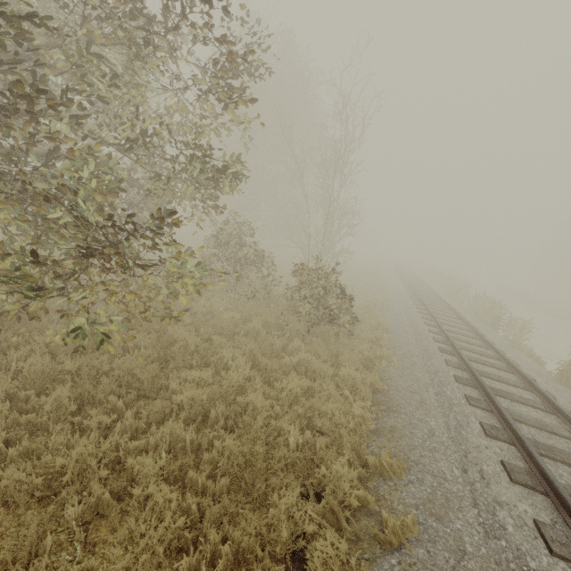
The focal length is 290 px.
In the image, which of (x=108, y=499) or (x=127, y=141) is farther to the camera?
(x=127, y=141)

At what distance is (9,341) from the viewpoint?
5.30 meters

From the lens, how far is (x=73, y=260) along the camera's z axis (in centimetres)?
442

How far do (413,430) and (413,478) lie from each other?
1.11 metres

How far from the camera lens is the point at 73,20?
7.54m

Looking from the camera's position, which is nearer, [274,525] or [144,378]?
[274,525]

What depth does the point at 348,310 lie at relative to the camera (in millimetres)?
8844

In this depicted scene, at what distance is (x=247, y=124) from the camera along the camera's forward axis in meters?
5.76

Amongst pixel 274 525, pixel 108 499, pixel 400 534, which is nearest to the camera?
pixel 400 534

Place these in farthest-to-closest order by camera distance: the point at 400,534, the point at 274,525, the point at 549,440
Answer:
the point at 549,440, the point at 274,525, the point at 400,534

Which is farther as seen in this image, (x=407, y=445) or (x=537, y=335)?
(x=537, y=335)

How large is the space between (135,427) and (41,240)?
3.54 m

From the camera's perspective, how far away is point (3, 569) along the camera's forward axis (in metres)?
2.57

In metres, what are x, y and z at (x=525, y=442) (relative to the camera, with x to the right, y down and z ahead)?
(3.88, 2.54, 4.60)

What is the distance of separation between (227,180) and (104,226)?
8.34 feet

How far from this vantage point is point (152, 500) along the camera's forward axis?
3.07 m

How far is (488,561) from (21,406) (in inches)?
243

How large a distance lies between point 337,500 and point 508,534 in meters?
1.93

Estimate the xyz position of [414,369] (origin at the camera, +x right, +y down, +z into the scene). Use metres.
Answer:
(3.33, 2.18, 7.38)

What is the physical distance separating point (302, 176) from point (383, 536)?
14207mm

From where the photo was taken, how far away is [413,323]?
458 inches

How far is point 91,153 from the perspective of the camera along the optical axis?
4387 mm

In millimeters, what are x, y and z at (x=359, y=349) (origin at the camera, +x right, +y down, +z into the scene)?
(2222, 1925, 8617)
